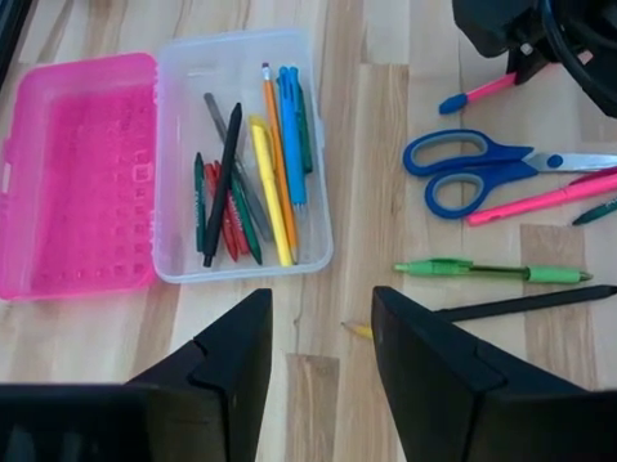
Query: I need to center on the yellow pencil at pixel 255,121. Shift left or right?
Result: Left
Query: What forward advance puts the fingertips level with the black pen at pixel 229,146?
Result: 26.1cm
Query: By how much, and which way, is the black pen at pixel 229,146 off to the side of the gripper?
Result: Left by 5.9cm
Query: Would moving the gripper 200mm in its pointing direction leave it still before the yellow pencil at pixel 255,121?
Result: Yep
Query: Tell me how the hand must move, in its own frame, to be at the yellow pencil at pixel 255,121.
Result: Left by 3.7cm, up by 2.6cm and forward by 27.0cm
